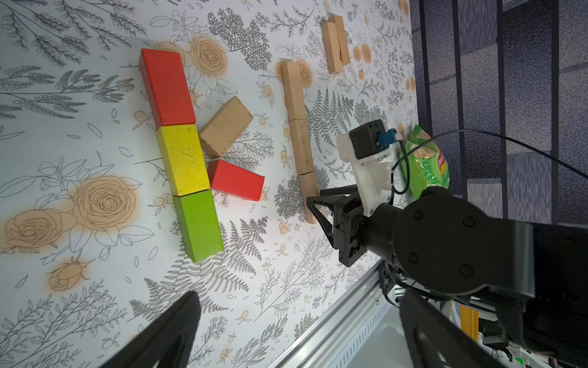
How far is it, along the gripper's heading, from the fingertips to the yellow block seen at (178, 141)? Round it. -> About 0.12 metres.
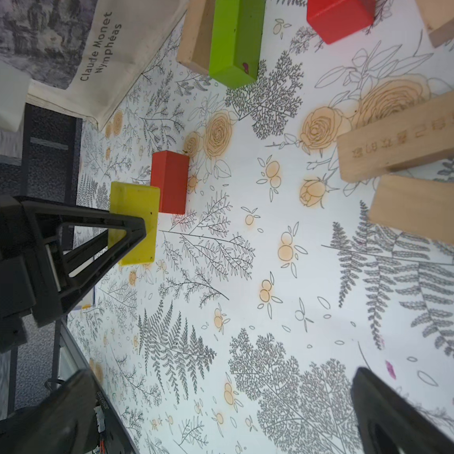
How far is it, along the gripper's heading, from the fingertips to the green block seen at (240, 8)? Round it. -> About 0.19 metres.
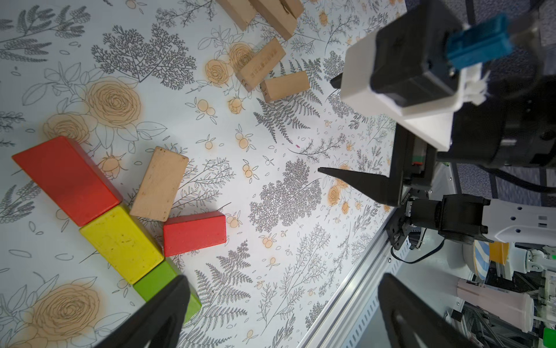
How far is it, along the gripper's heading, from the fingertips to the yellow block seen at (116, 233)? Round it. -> About 0.06 metres.
